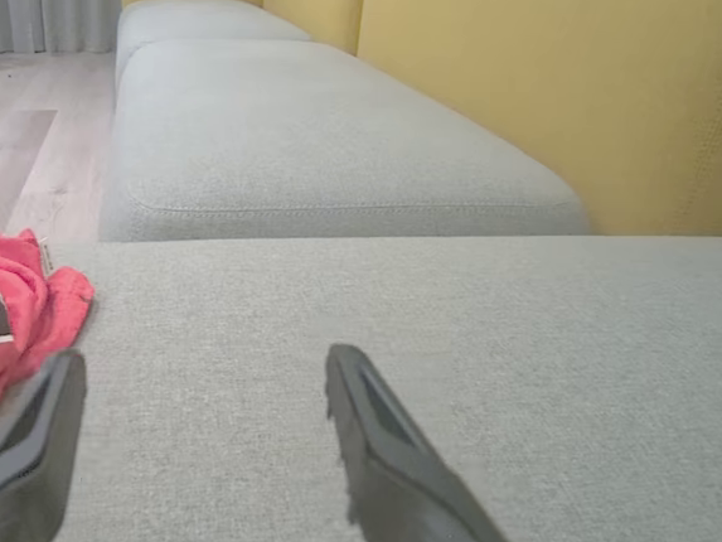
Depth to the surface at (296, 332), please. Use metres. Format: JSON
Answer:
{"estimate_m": 0.358}
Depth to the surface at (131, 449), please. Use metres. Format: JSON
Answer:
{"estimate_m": 0.256}
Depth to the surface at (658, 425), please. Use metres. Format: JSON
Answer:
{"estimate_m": 0.329}
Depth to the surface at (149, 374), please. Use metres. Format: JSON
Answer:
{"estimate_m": 0.302}
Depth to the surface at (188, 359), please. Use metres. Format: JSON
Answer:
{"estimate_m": 0.319}
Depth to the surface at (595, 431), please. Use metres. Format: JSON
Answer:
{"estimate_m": 0.317}
